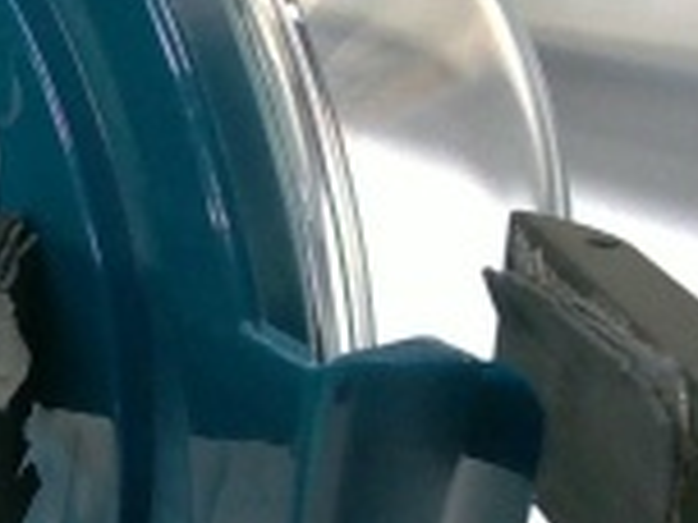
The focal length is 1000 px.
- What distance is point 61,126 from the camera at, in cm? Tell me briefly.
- Point 61,126 appears at a camera distance of 8.9 cm.
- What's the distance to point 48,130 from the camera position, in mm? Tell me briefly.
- Relative to the camera, point 48,130 sits at a depth of 92 mm.
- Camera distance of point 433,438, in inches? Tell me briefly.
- The range from the camera to point 433,438 is 3.0 in.
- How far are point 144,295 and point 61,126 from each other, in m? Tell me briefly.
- Taking depth into account, point 144,295 and point 61,126 are 0.018 m apart.
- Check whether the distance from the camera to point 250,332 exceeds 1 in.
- yes
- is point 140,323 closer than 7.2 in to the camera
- yes
